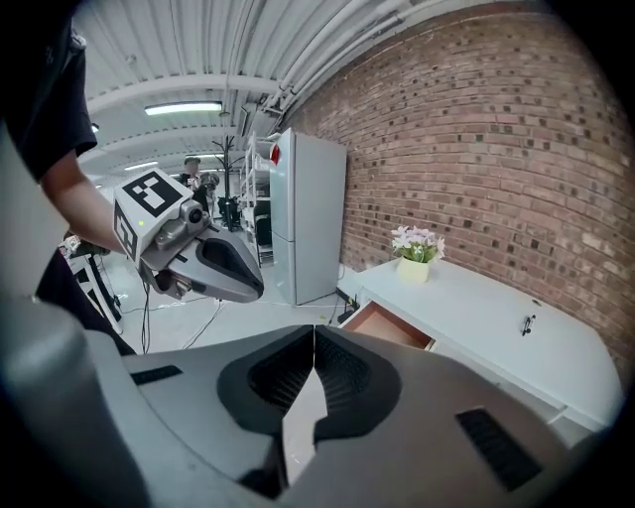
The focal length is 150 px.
1. how about the drawer located at (392, 325), is it farther than 40 centimeters from the camera
yes
2. depth of the surface at (326, 167)
roughly 117 centimeters
3. Compare the depth of the surface at (249, 319) and the surface at (194, 273). Which is farther?
the surface at (249, 319)
4. What is the depth value of the surface at (252, 146)?
roughly 187 centimeters
5. How far from the camera would you say the surface at (279, 255) is?
roughly 149 centimeters
